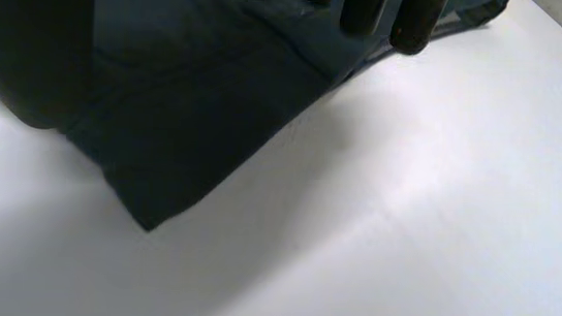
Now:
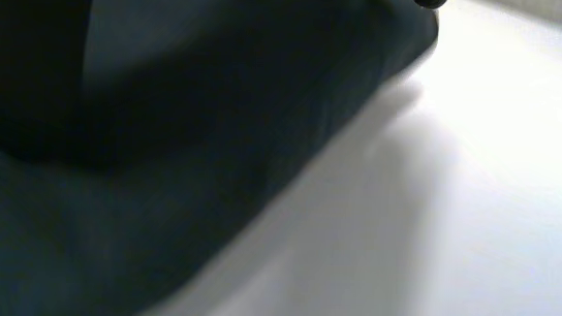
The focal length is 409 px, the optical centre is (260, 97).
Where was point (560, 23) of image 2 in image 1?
[542, 2]
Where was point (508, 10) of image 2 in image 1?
out of view
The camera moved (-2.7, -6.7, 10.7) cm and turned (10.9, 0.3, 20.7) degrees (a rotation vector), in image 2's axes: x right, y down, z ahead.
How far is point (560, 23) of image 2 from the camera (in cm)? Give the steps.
Same point in image 1: (542, 2)
Lens distortion: small
Without the rotation = (542, 2) rotated by (-10.9, -0.3, -20.7) degrees = (490, -8)
Shift in x = 490 − 560 = -70 px
Pixels from centre = 490 − 260 = 230 px
Depth = (focal length × move right − pixels from centre × move ahead) ÷ shift = (409 × (-2.7) − 230 × 10.7) ÷ (-70) = (-1104.3 − 2461) ÷ (-70) = -3565.3 ÷ (-70) = 50.9 cm
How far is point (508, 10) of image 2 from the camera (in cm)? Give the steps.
Same point in image 1: out of view, so can't triangulate
Estimated depth ≈ 52.1 cm
